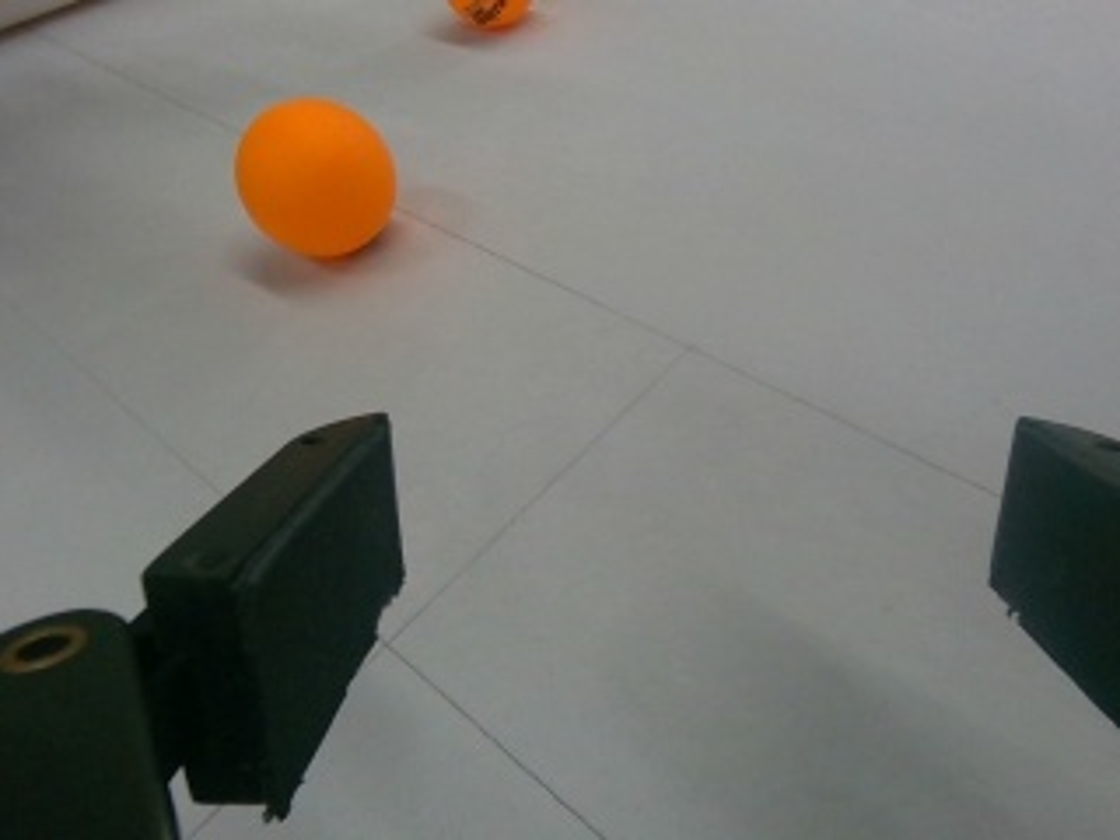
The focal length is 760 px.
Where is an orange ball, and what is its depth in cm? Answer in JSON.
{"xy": [313, 166], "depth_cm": 18.8}
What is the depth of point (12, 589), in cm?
14.9
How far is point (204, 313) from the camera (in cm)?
20.2
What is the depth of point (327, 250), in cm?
20.0
